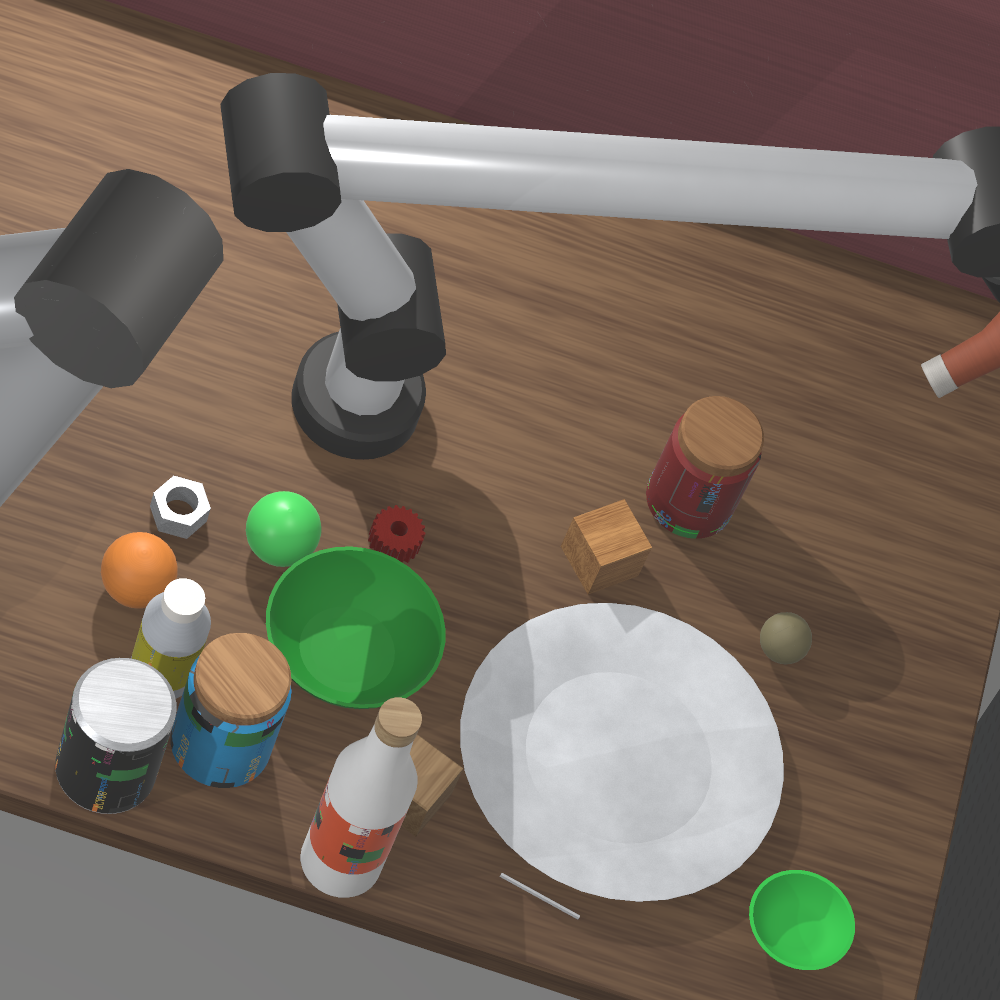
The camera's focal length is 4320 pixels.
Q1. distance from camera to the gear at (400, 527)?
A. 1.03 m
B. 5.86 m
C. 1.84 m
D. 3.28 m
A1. D

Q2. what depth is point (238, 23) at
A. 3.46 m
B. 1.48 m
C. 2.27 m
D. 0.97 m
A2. A

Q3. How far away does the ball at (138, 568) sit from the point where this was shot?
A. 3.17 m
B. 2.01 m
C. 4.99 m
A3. A

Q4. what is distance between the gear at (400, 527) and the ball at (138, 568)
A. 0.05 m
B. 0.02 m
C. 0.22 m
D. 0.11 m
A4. C

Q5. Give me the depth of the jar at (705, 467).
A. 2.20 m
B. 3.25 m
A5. B

